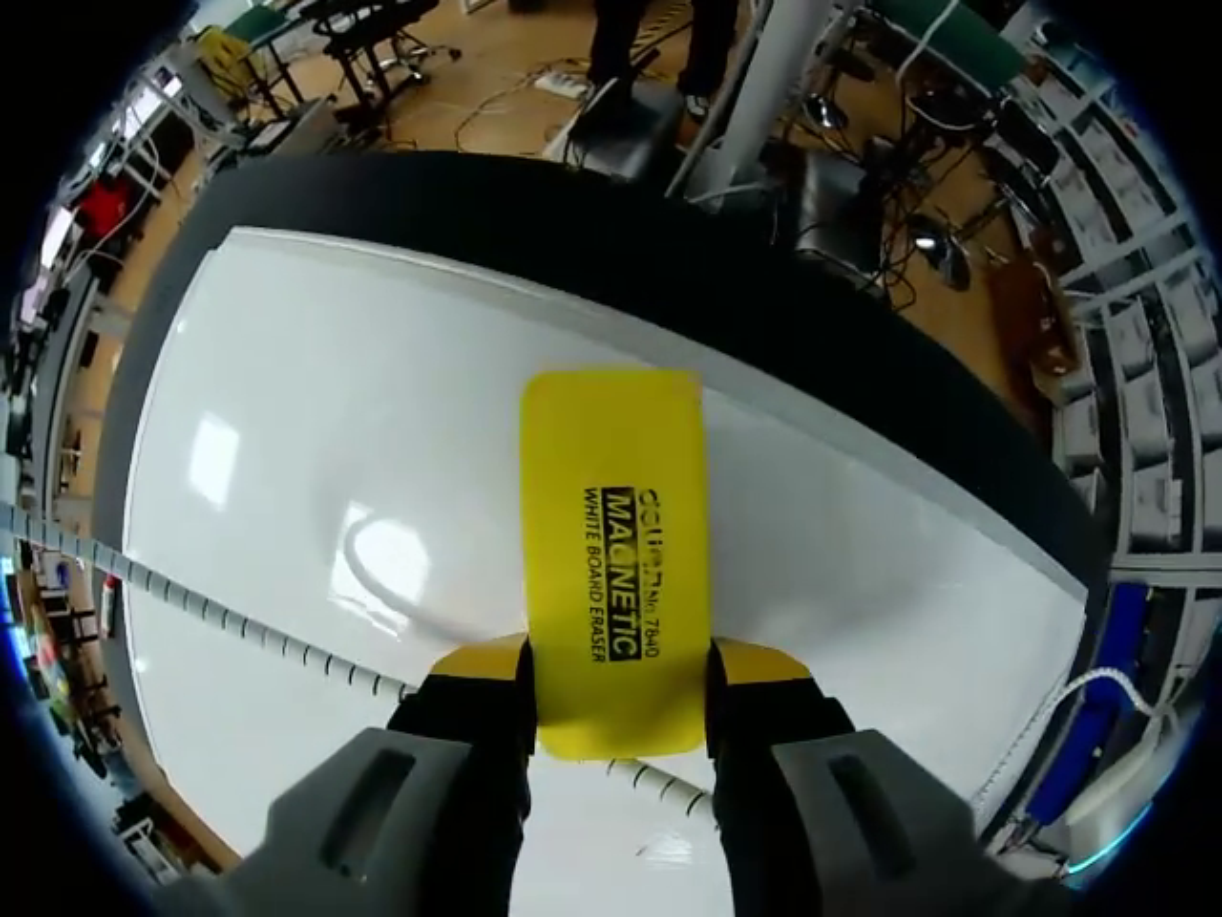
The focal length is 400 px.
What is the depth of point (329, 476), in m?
0.148
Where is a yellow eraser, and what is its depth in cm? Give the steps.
Location: (613, 438)
Edges: (526, 566), (707, 559)
Size in pixels = √((707 − 526)² + (566 − 559)²) = 181 px
Physical size ≈ 4.3 cm
Distance = focal length × physical size ÷ size in pixels = 400 × 4.3 ÷ 181 = 9.5 cm
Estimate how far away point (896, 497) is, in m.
0.163
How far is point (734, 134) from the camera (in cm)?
61.6
